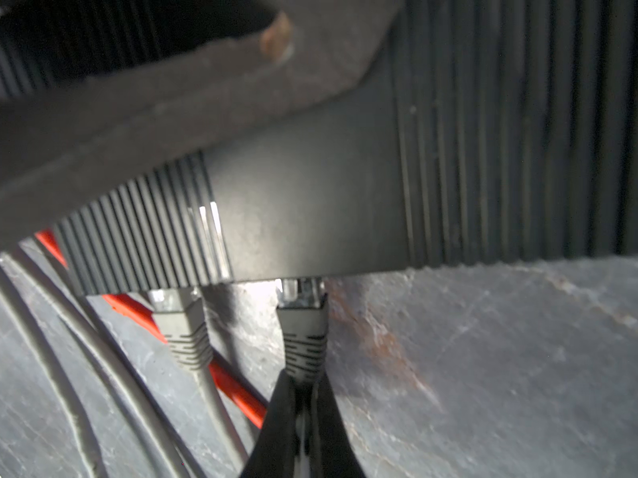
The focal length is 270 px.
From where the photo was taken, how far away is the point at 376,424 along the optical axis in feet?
0.329

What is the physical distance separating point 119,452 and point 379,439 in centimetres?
13.9

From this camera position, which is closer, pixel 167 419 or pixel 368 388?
pixel 368 388

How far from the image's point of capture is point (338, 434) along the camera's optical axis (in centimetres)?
6.2

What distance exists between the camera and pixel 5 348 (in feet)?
0.443

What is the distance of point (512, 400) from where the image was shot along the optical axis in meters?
0.088

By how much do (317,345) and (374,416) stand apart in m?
0.046

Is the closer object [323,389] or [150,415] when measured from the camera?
[323,389]

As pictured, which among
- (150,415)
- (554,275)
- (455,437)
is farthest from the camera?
(150,415)

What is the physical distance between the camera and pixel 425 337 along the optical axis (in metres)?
0.087

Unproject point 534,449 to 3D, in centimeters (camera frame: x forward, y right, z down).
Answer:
(9.1, 6.6, 6.2)

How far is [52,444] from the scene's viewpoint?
153 millimetres

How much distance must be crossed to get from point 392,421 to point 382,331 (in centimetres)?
3.4

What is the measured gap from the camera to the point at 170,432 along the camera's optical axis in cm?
12.6

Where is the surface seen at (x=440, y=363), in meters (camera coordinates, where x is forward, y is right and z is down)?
(0.088, 0.037, 0.036)

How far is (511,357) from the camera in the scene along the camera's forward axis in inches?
3.29

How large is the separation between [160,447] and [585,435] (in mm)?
158
